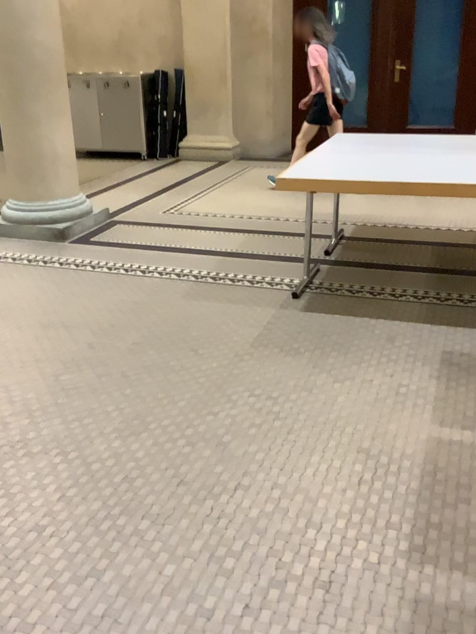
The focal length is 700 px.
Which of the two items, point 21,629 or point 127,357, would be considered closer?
point 21,629

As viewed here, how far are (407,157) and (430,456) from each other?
2059 mm

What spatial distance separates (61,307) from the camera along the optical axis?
4.04 metres

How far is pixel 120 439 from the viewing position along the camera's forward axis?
2.74 meters

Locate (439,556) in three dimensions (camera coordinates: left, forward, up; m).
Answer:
(-0.59, 2.10, -0.70)

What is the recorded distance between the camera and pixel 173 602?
6.42 feet

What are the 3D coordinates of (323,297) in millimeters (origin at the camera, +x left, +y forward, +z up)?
(-495, 4075, 115)

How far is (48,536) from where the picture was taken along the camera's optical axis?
222 cm

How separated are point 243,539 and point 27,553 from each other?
2.14ft

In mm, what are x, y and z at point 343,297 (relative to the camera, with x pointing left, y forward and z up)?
(-609, 4069, 114)

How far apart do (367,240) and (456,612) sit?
10.8 feet

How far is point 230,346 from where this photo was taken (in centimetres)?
351

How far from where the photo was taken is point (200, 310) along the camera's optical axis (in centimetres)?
396

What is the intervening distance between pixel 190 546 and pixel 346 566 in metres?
0.47

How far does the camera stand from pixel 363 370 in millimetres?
3245

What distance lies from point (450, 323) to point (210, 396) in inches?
55.7

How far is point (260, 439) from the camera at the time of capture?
2.72 meters

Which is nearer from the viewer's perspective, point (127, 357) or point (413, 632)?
point (413, 632)

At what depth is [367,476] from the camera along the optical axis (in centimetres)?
248

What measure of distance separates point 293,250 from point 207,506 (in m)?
2.79
